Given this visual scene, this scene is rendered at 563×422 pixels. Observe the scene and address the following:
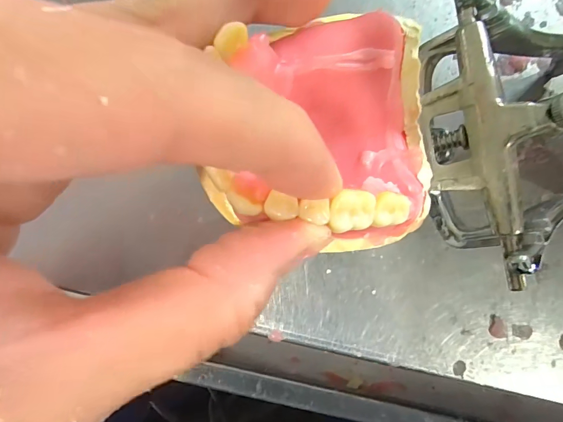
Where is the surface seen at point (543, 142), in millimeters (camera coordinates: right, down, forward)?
(104, -27, 153)

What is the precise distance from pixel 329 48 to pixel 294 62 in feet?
0.034

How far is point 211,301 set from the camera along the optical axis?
6.3 centimetres

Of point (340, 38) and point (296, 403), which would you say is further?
point (296, 403)

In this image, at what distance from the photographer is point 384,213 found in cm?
8.3

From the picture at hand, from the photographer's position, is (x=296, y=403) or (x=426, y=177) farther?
(x=296, y=403)

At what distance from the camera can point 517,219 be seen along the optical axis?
0.114m

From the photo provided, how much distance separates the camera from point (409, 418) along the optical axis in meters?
0.229

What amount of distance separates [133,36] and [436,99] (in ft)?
0.314

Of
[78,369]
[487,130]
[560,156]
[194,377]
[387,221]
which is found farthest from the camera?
[194,377]

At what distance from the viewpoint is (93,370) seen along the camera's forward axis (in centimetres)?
5.6

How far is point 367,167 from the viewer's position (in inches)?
3.84

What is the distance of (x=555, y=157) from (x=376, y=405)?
16.6cm

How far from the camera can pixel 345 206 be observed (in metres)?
0.079

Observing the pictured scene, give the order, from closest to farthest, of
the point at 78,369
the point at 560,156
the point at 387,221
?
1. the point at 78,369
2. the point at 387,221
3. the point at 560,156

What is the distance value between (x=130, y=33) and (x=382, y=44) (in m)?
0.059

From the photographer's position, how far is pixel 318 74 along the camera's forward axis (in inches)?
3.64

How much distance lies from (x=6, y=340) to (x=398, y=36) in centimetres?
9.9

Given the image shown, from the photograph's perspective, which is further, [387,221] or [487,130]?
[487,130]

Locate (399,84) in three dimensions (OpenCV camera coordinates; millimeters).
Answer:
(31, -33, 99)

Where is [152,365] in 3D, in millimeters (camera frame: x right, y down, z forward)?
(-21, 25, 61)

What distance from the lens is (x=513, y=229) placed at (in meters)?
0.114
